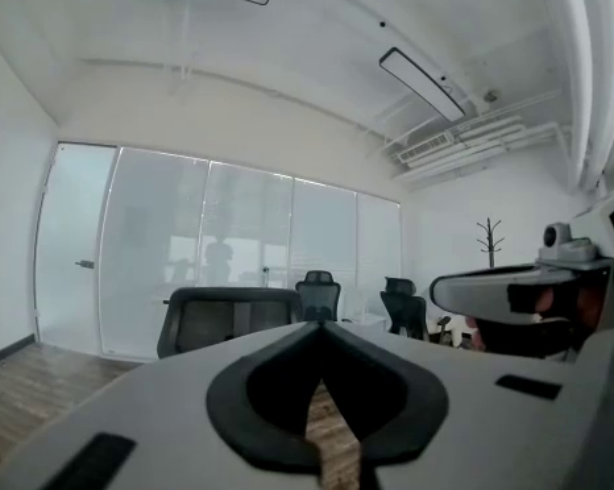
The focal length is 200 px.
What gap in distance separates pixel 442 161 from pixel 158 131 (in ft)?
12.87

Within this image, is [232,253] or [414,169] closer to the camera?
[232,253]

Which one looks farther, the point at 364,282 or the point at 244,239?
the point at 364,282

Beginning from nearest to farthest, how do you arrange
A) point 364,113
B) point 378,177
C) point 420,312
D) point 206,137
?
point 420,312, point 206,137, point 364,113, point 378,177

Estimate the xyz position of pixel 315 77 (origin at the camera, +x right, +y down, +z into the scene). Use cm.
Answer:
(7.4, -209.4, 199.7)

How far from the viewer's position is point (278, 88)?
87.28 inches

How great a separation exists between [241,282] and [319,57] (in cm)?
277.4

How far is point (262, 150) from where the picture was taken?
8.029ft

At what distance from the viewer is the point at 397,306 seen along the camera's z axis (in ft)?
6.22

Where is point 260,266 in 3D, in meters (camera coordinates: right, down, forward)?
(-0.569, 0.266, 2.395)

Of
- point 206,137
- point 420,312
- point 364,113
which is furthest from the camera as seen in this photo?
point 364,113

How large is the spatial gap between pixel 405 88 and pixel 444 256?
265.3 cm

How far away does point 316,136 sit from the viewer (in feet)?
9.25

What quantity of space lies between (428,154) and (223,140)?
3030mm

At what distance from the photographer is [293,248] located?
2.59m

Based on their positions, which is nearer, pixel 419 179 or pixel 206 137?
pixel 206 137

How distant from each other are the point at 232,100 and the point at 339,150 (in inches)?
69.93

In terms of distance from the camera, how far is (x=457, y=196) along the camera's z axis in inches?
108.63

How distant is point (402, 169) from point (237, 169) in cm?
322.1

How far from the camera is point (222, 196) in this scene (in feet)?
7.31

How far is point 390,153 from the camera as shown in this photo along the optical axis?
347.6 cm

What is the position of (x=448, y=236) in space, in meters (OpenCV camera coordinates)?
(2.374, -0.117, 2.871)

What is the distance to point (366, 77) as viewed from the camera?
1910 mm
